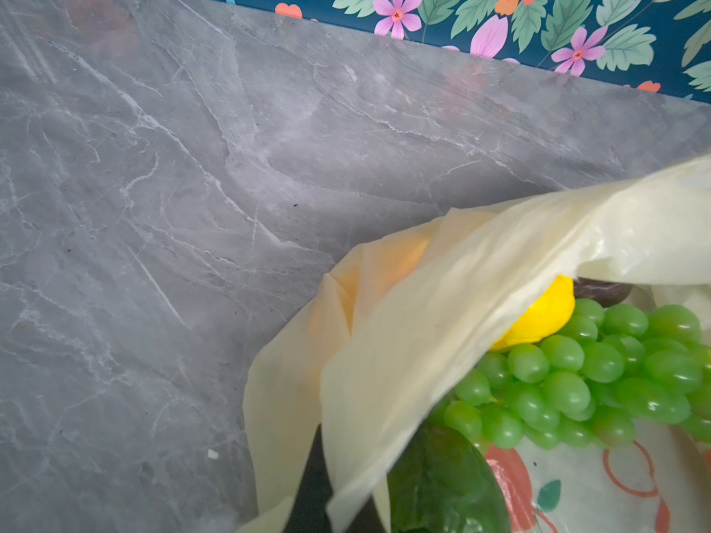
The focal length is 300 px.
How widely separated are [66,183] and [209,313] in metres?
0.138

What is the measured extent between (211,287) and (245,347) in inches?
1.69

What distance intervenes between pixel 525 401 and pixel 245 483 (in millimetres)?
147

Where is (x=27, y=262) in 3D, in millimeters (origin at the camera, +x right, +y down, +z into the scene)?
(-197, -2, 167)

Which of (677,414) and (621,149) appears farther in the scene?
(621,149)

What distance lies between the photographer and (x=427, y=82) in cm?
33.3

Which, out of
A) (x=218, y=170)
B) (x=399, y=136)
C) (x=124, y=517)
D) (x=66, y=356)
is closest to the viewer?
(x=124, y=517)

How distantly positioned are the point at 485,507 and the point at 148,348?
0.577ft

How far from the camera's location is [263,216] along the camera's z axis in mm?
212

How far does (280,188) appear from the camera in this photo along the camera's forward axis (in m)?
0.227

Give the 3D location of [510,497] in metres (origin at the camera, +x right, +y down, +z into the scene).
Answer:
(0.084, 0.118, 0.166)

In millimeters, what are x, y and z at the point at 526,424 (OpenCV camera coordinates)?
(93, 81, 167)

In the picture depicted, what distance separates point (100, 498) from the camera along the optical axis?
0.130m

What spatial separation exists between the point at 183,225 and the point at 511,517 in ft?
0.833

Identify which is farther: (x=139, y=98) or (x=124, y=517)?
(x=139, y=98)

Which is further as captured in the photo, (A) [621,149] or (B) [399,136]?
(A) [621,149]

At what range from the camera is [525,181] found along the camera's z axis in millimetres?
287

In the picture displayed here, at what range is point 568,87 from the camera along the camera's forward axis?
0.383 metres

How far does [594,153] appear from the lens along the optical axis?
0.332 metres

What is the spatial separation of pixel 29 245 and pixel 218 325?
0.417 feet

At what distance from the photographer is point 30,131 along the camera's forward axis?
20.6 centimetres

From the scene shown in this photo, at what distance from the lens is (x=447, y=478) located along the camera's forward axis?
11.4 centimetres

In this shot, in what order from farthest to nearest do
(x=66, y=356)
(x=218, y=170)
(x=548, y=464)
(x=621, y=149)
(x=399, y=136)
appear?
(x=621, y=149)
(x=399, y=136)
(x=218, y=170)
(x=548, y=464)
(x=66, y=356)
